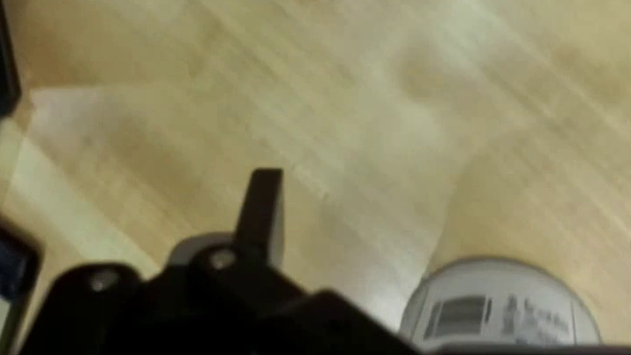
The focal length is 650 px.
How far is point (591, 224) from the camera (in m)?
0.228
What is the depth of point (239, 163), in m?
0.267
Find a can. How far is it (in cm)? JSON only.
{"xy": [491, 302], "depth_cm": 20.7}
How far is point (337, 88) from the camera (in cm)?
24.7
